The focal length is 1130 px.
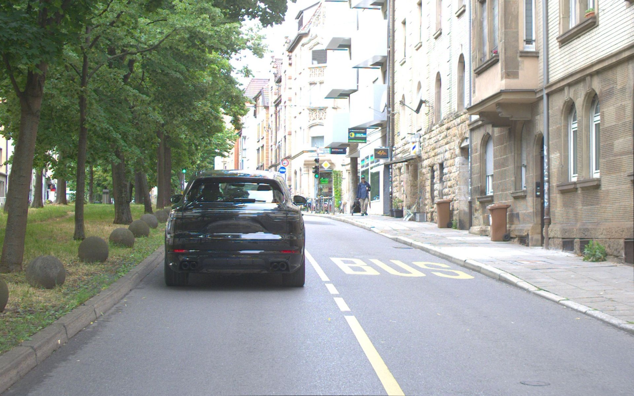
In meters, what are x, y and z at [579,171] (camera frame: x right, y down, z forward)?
(5.60, -0.47, 23.98)

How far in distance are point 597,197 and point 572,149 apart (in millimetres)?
2046

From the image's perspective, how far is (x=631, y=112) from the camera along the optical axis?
20293 mm

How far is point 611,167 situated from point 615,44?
2.28 m

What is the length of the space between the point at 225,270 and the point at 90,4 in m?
4.37

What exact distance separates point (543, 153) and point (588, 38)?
13.8 feet

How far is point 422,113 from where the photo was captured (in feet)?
150

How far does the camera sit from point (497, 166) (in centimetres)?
3208

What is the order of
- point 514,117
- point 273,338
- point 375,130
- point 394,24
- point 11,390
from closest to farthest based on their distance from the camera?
point 11,390
point 273,338
point 514,117
point 394,24
point 375,130

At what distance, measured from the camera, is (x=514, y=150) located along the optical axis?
2934 centimetres

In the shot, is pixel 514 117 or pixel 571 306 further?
pixel 514 117

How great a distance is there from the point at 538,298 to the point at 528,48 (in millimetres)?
11103

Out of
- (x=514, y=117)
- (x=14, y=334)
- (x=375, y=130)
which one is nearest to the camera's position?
(x=14, y=334)

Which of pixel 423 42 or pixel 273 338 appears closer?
pixel 273 338

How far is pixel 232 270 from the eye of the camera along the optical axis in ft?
48.8

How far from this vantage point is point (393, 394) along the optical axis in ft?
27.0

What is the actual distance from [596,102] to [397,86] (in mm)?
28336

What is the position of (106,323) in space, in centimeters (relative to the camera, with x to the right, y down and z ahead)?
(-220, 136, 1195)

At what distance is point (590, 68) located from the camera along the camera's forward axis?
74.4 feet

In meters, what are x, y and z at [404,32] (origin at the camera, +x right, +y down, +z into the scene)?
(3.98, -7.19, 50.56)

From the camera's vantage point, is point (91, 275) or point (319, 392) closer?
point (319, 392)

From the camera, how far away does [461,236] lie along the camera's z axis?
1220 inches

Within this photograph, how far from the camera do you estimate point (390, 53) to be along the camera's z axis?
166 ft
